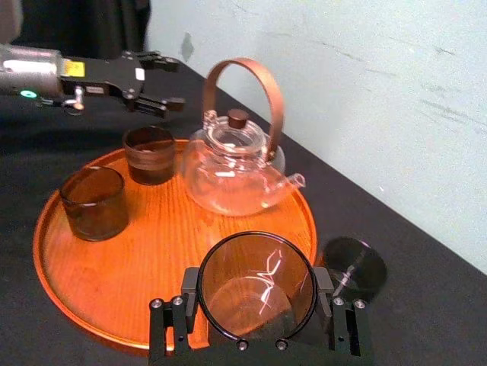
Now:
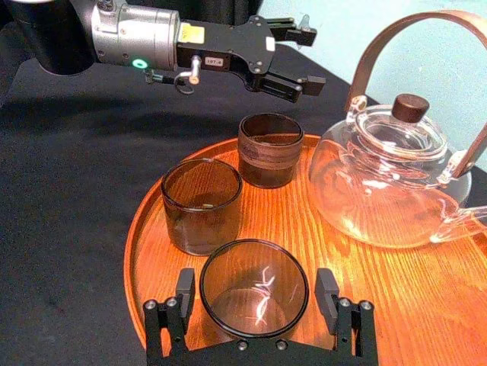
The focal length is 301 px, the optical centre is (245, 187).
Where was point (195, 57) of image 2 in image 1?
[78, 87]
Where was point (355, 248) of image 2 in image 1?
[217, 220]
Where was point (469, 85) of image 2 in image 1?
[300, 95]
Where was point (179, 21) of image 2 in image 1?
[61, 58]
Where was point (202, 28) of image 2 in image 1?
[82, 63]
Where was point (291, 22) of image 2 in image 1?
[158, 54]
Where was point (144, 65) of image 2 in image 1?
[33, 94]
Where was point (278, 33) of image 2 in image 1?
[147, 64]
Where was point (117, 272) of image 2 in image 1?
[28, 263]
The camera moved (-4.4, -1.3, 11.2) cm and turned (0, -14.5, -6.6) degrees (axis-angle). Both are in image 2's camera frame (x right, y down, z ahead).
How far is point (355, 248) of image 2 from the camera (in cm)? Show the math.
In image 1: (217, 220)
Lens distortion: small
With the camera's turn undone = (217, 220) rotated by (0, 14.5, 6.6) degrees = (290, 221)
Shift in x = 290 - 355 = -65 px
Pixels from centre = 290 - 245 = 45 px
Depth = (focal length * move right - pixels from centre * move ahead) / shift = (301 * (-4.4) - 45 * 11.2) / (-65) = (-1324.4 - 504) / (-65) = -1828.4 / (-65) = 28.1 cm
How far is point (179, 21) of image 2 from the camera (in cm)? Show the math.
In image 1: (61, 58)
Lens distortion: small
With the camera's turn undone = (61, 58) rotated by (0, 14.5, 6.6) degrees = (167, 57)
Shift in y = 57 - 21 = 36 px
Pixels from centre = 57 - 187 = -130 px
Depth = (focal length * move down - pixels from centre * move ahead) / shift = (301 * (-1.3) - (-130) * 11.2) / 36 = (-391.3 - (-1456)) / 36 = 1064.7 / 36 = 29.6 cm
